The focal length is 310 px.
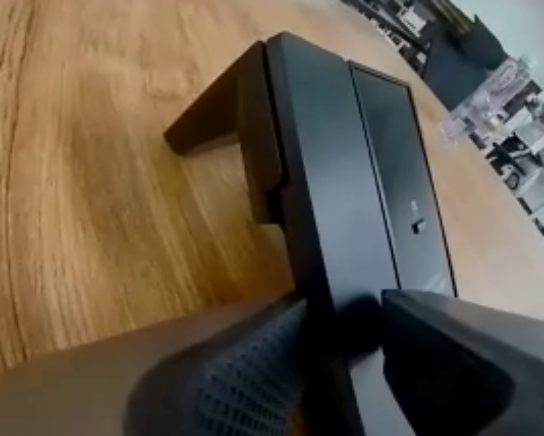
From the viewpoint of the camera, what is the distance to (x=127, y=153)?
0.15 metres

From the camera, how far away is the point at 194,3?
26.6 cm

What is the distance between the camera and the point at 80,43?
166 mm

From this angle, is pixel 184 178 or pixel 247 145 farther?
pixel 184 178

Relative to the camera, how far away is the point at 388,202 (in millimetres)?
124

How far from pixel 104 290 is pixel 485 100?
0.63 m

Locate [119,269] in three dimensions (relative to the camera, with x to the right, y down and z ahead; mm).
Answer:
(-62, 22, 127)

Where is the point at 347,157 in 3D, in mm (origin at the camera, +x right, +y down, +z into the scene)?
(27, -21, 108)

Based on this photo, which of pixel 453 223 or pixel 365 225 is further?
pixel 453 223

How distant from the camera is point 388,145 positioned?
0.13 metres

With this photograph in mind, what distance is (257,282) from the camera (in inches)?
6.23

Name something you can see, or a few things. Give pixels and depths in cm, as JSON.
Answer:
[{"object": "black handset", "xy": [337, 231], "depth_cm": 10.9}]

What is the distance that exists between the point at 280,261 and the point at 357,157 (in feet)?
0.27

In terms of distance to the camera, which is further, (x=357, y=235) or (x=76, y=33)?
(x=76, y=33)

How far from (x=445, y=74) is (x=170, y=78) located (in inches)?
52.25

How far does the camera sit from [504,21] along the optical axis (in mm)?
3080

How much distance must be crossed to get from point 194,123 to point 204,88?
0.276ft

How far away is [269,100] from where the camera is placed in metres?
0.10
